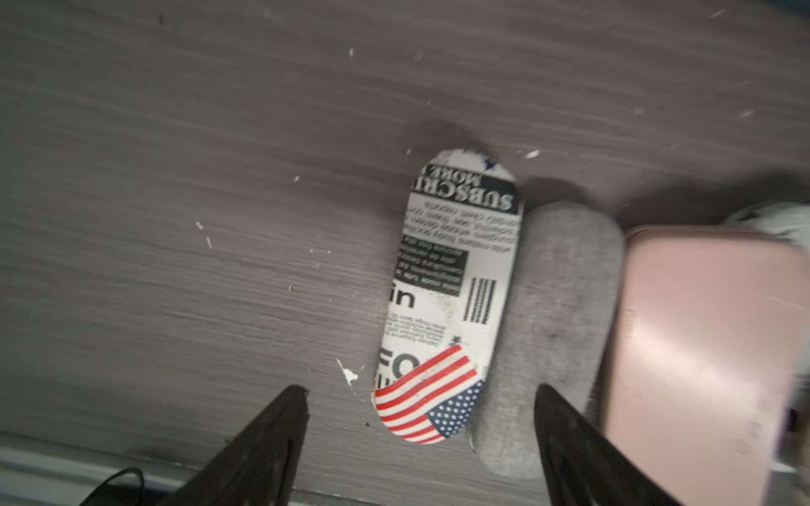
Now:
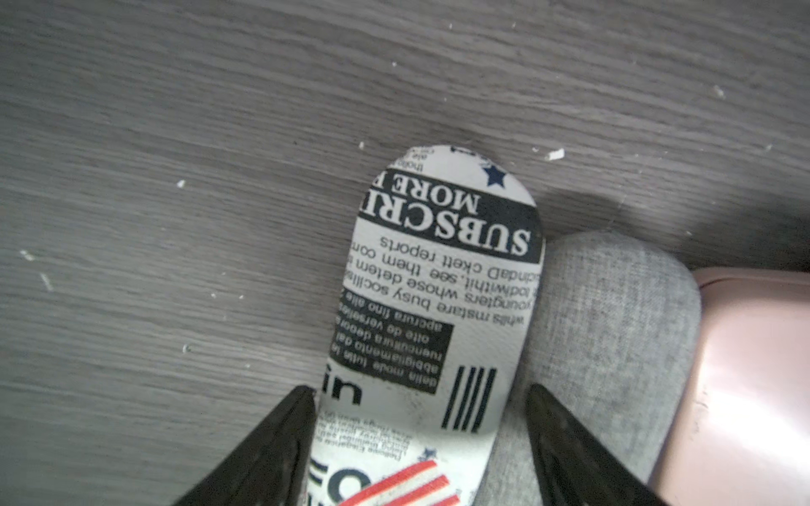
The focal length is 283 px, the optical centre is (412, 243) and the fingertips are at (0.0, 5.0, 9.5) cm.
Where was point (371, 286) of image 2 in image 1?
[420, 231]
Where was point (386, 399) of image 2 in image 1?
[429, 302]
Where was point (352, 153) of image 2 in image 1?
[403, 157]
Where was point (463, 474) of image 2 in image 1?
[478, 354]
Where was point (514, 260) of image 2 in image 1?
[503, 212]
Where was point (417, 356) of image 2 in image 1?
[448, 272]
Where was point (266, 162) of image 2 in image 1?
[350, 164]
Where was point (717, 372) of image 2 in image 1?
[640, 287]
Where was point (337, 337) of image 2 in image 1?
[399, 264]
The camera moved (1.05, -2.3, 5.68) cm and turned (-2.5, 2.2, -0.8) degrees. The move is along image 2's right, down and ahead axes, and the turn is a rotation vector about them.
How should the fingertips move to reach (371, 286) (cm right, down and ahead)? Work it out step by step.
In image 1: (420, 231)
Lens distortion: small
Corrected for the turn = (420, 231) rotated by (2.5, -2.2, 0.8) degrees = (409, 219)
Shift in y = 219 − 286 = -67 px
Pixels from centre = 219 − 243 = -24 px
Depth = (focal length × move down − pixels from centre × move ahead) / shift = (283 × (-2.3) − (-24) × 5.68) / (-67) = (-650.9 − (-136.32)) / (-67) = -514.58 / (-67) = 7.7 cm
Right of the camera = (x − centre x) × depth / focal length = (371 − 412) × 7.7 / 283 = -1.1 cm
Down from the camera = (y − centre y) × depth / focal length = (286 − 243) × 7.7 / 283 = 1.2 cm
From the fingertips = (right, down, depth) − fingertips = (-1.1, 1.2, 7.7) − (0.0, 5.0, 9.5) = (-1.1, -3.8, -1.8) cm
Between the fingers? no
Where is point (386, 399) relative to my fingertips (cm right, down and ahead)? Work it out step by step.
In image 1: (429, 302)
Lens distortion: small
Corrected for the turn = (429, 302) rotated by (2.5, -2.2, 0.8) degrees = (417, 289)
Shift in y = 289 − 399 = -110 px
Pixels from centre = 289 − 243 = 46 px
Depth = (focal length × move down − pixels from centre × move ahead) / shift = (283 × (-2.3) − 46 × 5.68) / (-110) = (-650.9 − 261.28) / (-110) = -912.18 / (-110) = 8.3 cm
Right of the camera ≈ -0.7 cm
Down from the camera ≈ 4.3 cm
From the fingertips = (right, down, depth) − fingertips = (-0.7, 4.3, 8.3) − (0.0, 5.0, 9.5) = (-0.7, -0.7, -1.2) cm
Between the fingers? maybe
